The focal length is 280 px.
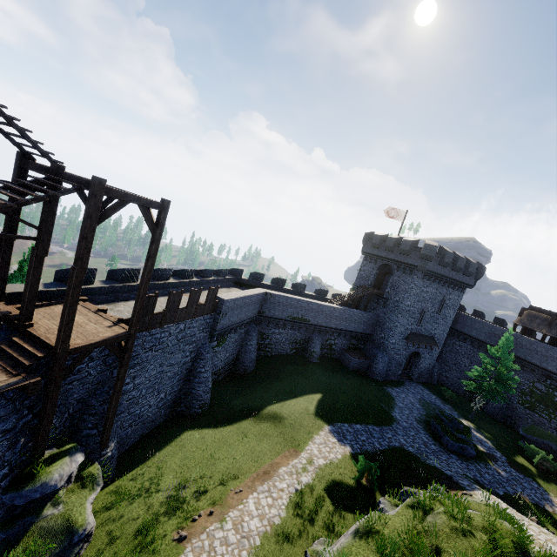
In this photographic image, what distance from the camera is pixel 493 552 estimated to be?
7.59 m

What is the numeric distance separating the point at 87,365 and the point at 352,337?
29591 millimetres

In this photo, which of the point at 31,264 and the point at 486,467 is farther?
the point at 486,467

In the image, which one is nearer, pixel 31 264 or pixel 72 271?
pixel 72 271

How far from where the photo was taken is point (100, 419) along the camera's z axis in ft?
43.1

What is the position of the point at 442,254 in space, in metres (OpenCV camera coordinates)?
(19.02, -2.77, 32.28)

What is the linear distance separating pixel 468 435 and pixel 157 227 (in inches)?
1145

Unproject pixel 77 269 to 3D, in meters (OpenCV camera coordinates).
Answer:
(-6.53, -0.30, 9.07)

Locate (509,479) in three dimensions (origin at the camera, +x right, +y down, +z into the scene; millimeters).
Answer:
(18098, 15712, 21812)

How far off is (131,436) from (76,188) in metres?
15.2

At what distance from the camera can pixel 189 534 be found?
11.2 m

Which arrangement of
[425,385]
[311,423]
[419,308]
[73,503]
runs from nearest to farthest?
[73,503], [311,423], [419,308], [425,385]

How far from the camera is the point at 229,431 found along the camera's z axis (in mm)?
19938

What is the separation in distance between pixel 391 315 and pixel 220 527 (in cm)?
2872

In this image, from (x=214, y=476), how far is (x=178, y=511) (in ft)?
9.12

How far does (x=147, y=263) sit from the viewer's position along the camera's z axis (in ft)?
38.9

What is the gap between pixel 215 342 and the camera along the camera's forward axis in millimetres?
23109

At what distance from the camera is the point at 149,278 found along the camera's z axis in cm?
1209

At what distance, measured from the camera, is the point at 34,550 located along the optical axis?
916cm

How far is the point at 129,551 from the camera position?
10219mm

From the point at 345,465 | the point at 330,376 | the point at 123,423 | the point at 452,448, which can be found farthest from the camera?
the point at 330,376

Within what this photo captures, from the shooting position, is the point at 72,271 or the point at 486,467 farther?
the point at 486,467

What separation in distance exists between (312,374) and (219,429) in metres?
12.2
